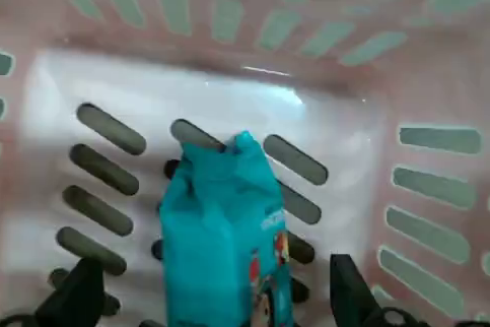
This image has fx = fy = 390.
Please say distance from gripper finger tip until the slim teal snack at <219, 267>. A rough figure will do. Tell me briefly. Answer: Right now, the slim teal snack at <219, 267> is 3 cm from the gripper tips.
